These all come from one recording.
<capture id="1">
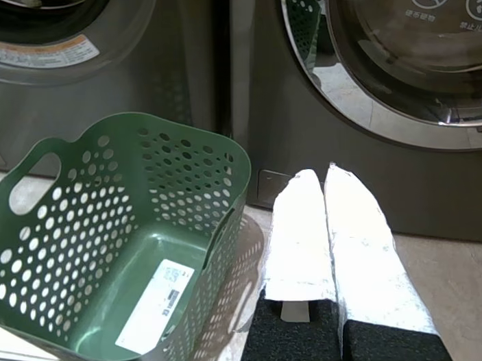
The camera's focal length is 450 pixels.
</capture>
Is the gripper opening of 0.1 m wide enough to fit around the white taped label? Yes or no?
yes
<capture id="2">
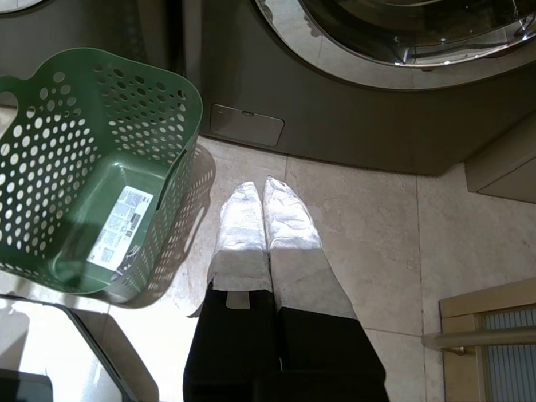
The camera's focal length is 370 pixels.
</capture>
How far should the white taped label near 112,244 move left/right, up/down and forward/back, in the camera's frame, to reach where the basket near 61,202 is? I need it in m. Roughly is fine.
0.09 m left, 0.09 m up and 0.05 m back
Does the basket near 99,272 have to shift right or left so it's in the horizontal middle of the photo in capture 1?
right
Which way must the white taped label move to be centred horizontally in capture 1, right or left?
right
